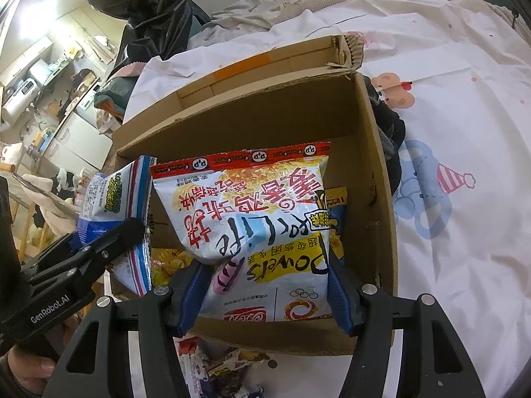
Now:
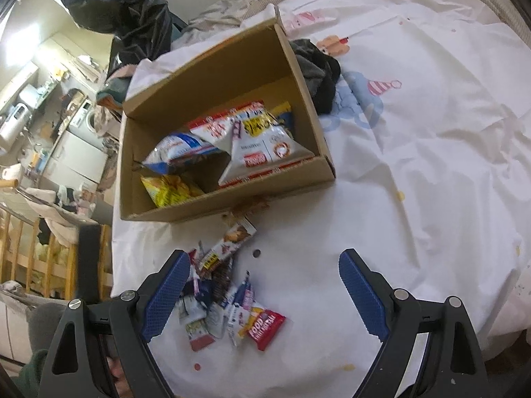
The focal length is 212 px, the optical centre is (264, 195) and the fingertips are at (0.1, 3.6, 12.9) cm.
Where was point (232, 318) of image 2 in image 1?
out of view
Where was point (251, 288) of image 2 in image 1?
out of view
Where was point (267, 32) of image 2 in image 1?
[341, 81]
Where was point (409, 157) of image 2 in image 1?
[460, 290]
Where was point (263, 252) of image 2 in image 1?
[279, 365]
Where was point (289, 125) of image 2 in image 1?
[340, 226]
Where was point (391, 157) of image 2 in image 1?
[444, 288]
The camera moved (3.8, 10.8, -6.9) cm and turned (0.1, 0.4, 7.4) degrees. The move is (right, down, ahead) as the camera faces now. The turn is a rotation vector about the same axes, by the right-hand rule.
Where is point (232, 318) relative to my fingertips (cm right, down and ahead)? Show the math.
In image 1: out of view, so can't triangulate
Depth: about 18.3 cm
Right of the camera: about -3.2 cm
Down from the camera: about 12.2 cm
From the fingertips = (right, down, depth) - fingertips = (-3.2, 12.2, 18.3) - (0.1, 3.6, 12.9) = (-3.3, 8.6, 5.4) cm
Would the fingertips close on that exact spot? no
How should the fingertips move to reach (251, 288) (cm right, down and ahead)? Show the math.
In image 1: out of view, so can't triangulate
Depth: about 20.4 cm
Right of the camera: about -1.4 cm
Down from the camera: about 9.7 cm
From the fingertips = (right, down, depth) - fingertips = (-1.4, 9.7, 20.4) - (0.1, 3.6, 12.9) = (-1.5, 6.1, 7.5) cm
Would the fingertips close on that exact spot? no
